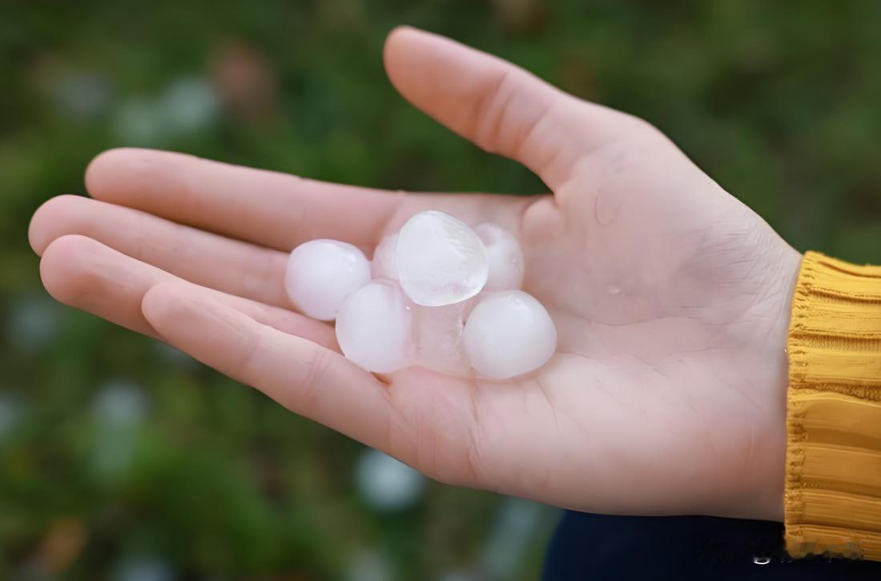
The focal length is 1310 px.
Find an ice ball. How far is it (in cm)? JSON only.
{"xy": [440, 260], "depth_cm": 29.1}
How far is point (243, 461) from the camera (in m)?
0.35
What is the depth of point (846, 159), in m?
0.39
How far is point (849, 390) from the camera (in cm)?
27.1
